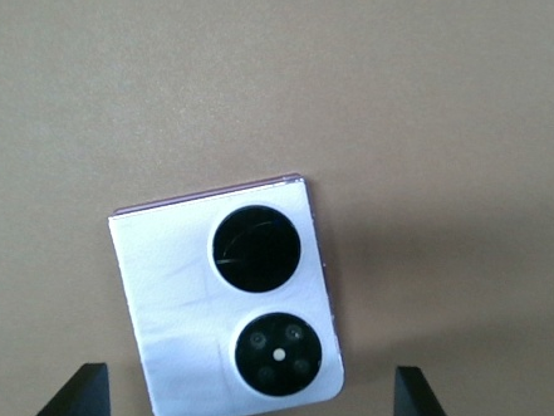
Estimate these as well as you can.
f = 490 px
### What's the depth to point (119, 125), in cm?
19.3 cm

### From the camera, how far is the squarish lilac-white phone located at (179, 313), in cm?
18.1 cm

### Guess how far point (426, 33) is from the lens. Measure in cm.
18.6 cm

